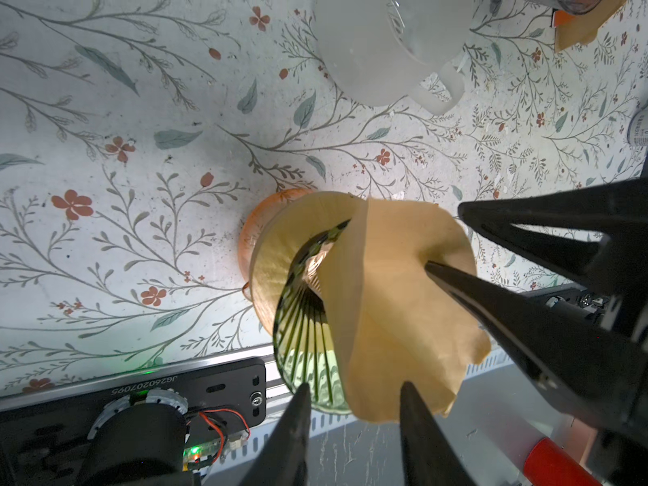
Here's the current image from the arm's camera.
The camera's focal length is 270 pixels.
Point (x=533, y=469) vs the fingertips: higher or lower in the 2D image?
lower

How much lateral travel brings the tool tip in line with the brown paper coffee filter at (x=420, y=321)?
right: 3.5 cm

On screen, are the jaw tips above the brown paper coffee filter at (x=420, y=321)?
no

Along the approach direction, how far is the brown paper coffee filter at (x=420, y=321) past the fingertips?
4.7 cm

